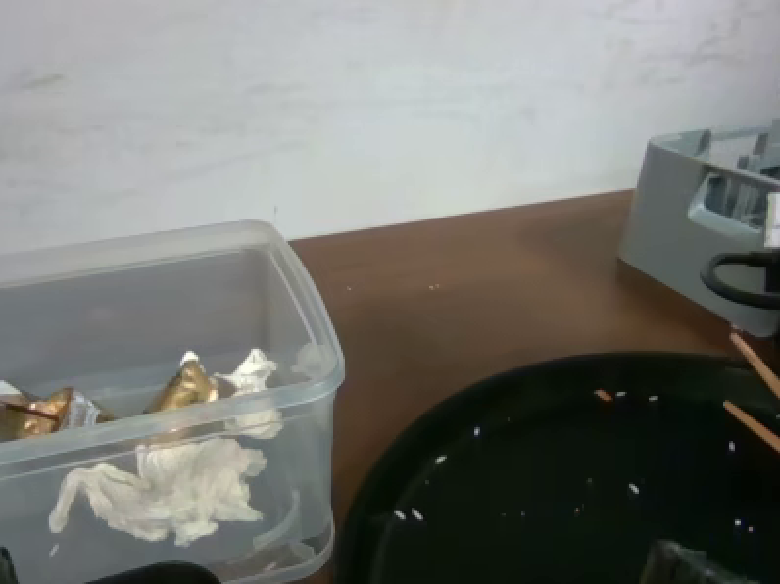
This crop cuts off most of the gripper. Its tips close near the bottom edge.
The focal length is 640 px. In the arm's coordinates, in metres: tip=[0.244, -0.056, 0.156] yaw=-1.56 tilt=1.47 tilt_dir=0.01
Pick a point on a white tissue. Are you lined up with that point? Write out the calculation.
White tissue: at (187, 490)
Where the gripper would land if lowered vertically: below the picture
Error right in the picture ≈ -0.068 m
Error up in the picture ≈ 0.136 m
Picture right, in the arm's axes = (cos(yaw), sin(yaw)) = (cos(-1.56), sin(-1.56)) = (0.011, -1.000)
Picture up, in the arm's axes = (-sin(yaw), cos(yaw)) = (1.000, 0.011)
Move = error right × picture right + error up × picture up = -0.068 × (0.011, -1.000) + 0.136 × (1.000, 0.011) = (0.135, 0.069) m
New position = tip + move = (0.244, -0.056) + (0.135, 0.069) = (0.379, 0.013) m
Length of the move = √(0.135² + 0.069²) = 0.152 m
Lined up (within 0.02 m)? 0.152 ≥ 0.02, so no
